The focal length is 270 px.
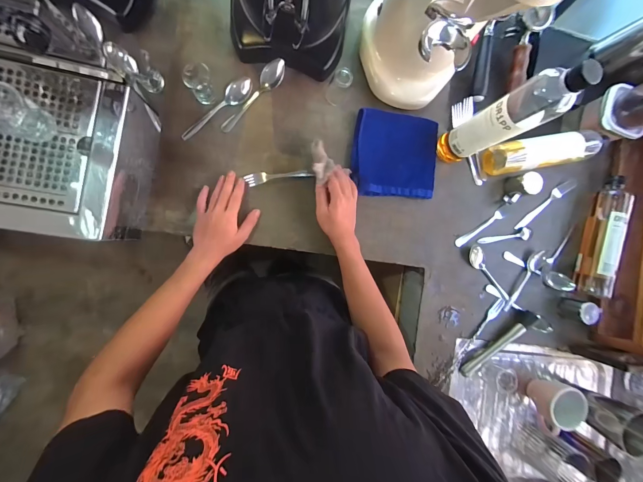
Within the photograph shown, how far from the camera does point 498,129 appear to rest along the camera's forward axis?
0.43m

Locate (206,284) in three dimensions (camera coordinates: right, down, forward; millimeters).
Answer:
(-310, 116, 733)

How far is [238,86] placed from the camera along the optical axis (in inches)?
19.76

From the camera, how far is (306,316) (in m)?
0.38

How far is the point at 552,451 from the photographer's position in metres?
0.61

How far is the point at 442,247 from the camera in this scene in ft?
1.95

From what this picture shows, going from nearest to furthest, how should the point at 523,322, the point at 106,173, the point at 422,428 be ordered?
the point at 422,428, the point at 106,173, the point at 523,322

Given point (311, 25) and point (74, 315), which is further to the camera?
point (74, 315)

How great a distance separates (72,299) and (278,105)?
4.634ft

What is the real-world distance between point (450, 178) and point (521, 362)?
47.2cm

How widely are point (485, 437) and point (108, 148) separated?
91.5cm

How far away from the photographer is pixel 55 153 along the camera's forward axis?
1.133 ft

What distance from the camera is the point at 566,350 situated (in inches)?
24.66

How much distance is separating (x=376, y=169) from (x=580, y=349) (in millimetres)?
619

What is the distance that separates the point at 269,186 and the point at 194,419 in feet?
1.34

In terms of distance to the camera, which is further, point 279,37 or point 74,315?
point 74,315

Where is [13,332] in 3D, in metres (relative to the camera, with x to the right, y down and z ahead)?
(-1.352, 0.399, 1.192)

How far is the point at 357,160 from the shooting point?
21.60 inches

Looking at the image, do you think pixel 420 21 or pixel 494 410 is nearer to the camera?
pixel 420 21

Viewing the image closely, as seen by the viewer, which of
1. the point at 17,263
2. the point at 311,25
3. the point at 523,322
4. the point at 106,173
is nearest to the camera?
the point at 106,173

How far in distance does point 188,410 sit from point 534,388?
0.72 m

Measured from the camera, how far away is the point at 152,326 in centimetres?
39.3

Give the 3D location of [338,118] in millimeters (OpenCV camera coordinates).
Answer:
(36, -254, 564)
